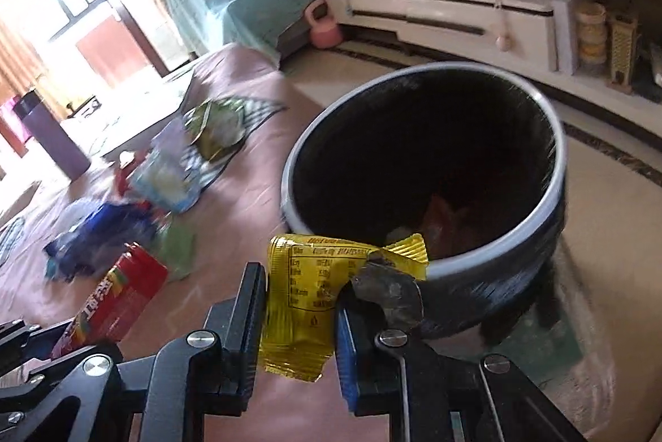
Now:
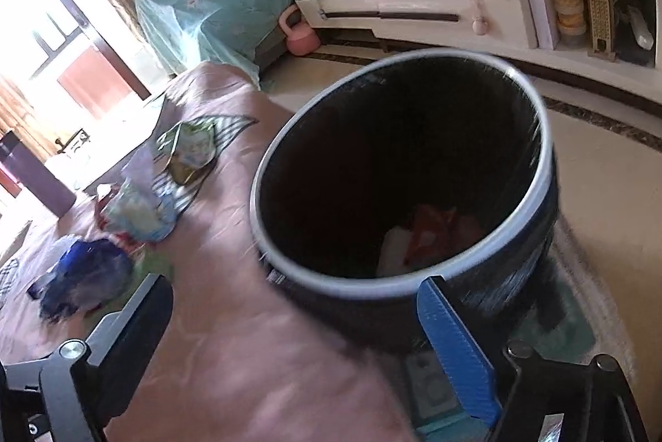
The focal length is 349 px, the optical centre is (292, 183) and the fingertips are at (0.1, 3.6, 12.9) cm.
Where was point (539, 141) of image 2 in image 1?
[553, 161]
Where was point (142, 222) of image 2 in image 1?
[169, 192]
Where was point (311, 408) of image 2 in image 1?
[328, 379]
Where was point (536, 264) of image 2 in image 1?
[538, 270]
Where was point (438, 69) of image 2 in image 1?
[467, 82]
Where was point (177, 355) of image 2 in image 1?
[194, 323]
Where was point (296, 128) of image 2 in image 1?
[329, 118]
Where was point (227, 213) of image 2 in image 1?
[255, 191]
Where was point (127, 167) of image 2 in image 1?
[159, 136]
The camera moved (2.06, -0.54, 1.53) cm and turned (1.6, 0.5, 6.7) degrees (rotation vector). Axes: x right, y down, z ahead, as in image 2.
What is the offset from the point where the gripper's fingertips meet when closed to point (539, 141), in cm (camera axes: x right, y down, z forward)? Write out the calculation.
Same point in image 1: (553, 161)
Lens distortion: too large to triangulate
Depth ~ 15.2 cm
Right of the camera ~ 13.3 cm
Down from the camera ~ -2.2 cm
From the fingertips = (right, down, depth) - fingertips = (13.3, -2.2, 15.2) - (0.1, 3.6, 12.9) = (13.2, -5.8, 2.3) cm
Is that point where the fingertips would close? no
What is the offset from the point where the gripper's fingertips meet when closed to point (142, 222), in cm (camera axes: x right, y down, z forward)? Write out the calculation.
Same point in image 1: (169, 192)
Lens distortion: too large to triangulate
Depth ~ 28.7 cm
Right of the camera ~ -13.3 cm
Down from the camera ~ 3.5 cm
From the fingertips = (right, down, depth) - fingertips = (-13.3, 3.5, 28.7) - (0.1, 3.6, 12.9) = (-13.4, -0.1, 15.8) cm
Is that point where the fingertips would close? no
